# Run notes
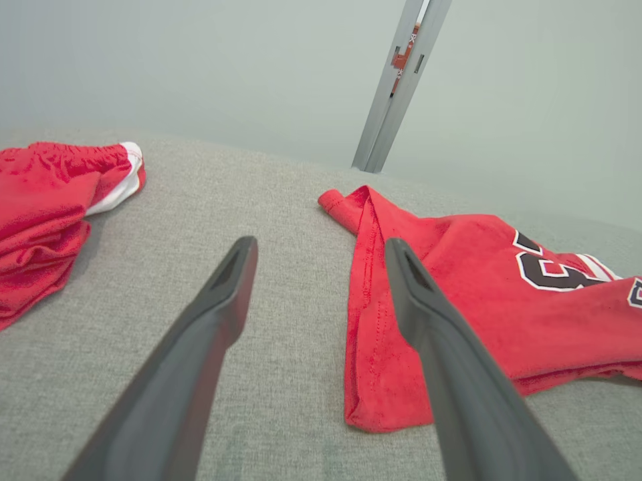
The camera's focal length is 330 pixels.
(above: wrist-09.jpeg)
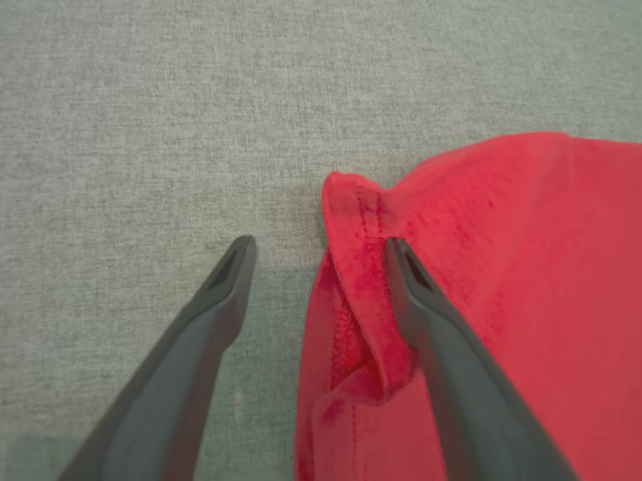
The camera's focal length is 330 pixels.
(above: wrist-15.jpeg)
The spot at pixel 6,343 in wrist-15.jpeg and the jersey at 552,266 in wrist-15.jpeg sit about 20 cm from each other.
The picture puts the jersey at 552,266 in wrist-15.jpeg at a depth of 13 cm.
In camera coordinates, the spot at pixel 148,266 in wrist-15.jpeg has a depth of 11 cm.
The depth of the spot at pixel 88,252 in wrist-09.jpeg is 22 cm.
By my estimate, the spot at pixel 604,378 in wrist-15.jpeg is 13 cm from the camera.
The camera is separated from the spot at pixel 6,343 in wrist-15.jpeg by 10 cm.
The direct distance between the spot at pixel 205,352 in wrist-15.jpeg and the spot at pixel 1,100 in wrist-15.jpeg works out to 12 cm.
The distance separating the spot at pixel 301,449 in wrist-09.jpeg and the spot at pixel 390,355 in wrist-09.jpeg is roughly 7 cm.
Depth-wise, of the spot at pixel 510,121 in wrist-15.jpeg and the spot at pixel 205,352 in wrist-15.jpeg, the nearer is the spot at pixel 205,352 in wrist-15.jpeg.
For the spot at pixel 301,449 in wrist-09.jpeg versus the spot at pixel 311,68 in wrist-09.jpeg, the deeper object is the spot at pixel 311,68 in wrist-09.jpeg.
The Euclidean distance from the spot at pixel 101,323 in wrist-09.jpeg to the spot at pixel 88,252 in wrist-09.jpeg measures 6 cm.
